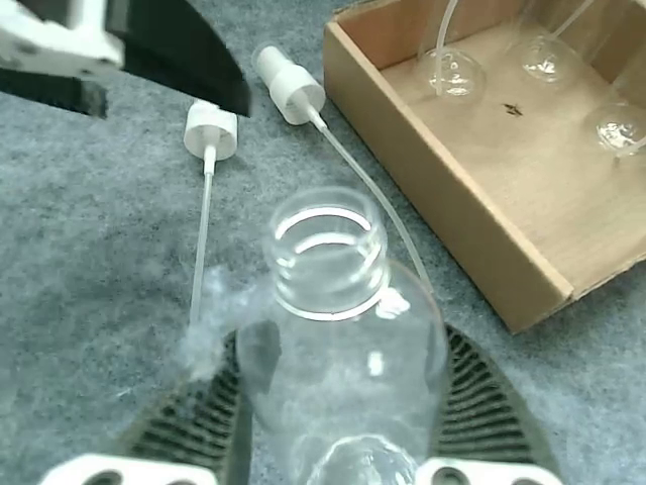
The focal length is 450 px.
### How far off is pixel x=152, y=389 from whoever took this picture? No need to be exact.
166 mm

### Is pixel x=11, y=420 out past 100 mm from the camera? Answer yes or no.
yes

### Report the depth value at pixel x=594, y=317. No need to be exact.
191 mm

### How much distance lies between pixel x=65, y=215 and pixel x=594, y=317, point to point? No need to be exact.
228 mm

